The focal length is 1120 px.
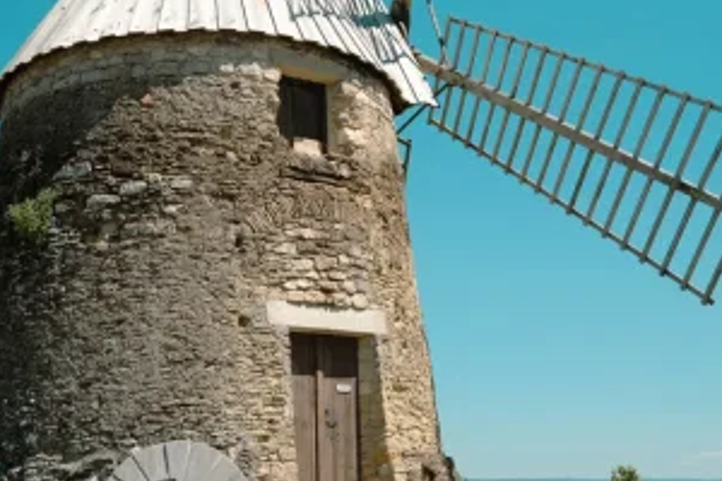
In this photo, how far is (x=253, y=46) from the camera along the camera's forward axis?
35.8ft

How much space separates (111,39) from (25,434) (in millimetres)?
3777

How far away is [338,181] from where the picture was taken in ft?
36.8

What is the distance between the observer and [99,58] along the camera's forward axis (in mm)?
10841

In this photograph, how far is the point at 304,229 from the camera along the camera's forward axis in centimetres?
1080

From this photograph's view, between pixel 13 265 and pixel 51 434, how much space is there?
1.80 m

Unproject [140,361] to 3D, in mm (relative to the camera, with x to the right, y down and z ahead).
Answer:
(-1945, 1068, 9902)

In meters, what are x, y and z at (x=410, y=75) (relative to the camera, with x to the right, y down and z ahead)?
(0.56, -1.90, 12.85)

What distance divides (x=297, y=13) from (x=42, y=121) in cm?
279

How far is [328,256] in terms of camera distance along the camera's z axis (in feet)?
35.6

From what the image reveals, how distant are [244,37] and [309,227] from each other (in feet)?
6.45

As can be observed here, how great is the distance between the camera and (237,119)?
10.7 meters

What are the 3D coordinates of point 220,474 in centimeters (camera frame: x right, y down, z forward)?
(-118, 195, 943)

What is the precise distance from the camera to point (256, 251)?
34.3 ft

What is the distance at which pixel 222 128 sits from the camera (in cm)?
1065

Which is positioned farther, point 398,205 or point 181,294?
point 398,205

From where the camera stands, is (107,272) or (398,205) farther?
(398,205)

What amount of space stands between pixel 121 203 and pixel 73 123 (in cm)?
104

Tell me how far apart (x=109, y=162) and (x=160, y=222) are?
81 centimetres

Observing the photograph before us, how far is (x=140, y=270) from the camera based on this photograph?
1017 cm
